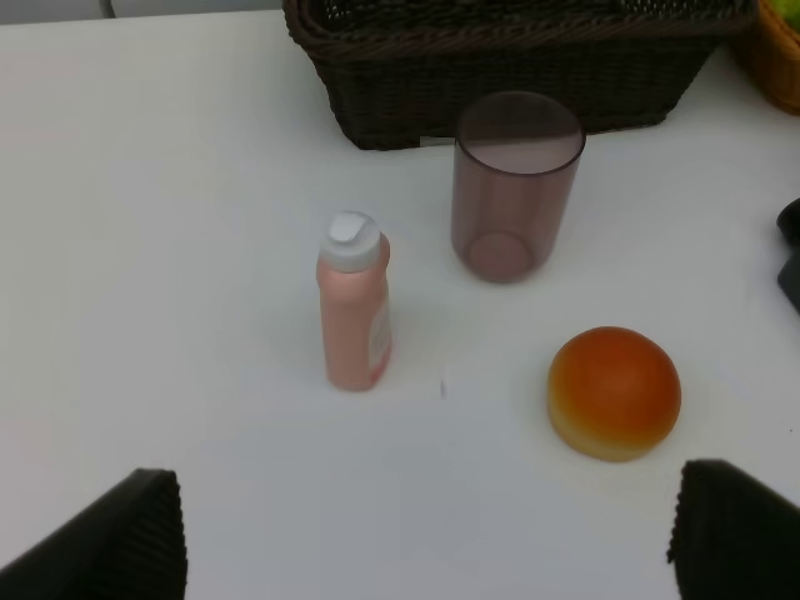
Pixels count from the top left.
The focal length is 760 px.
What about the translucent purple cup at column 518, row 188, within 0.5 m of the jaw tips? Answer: yes
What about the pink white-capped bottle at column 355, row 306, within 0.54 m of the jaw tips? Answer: yes
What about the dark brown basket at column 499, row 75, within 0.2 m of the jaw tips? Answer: no
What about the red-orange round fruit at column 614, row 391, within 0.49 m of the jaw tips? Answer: yes
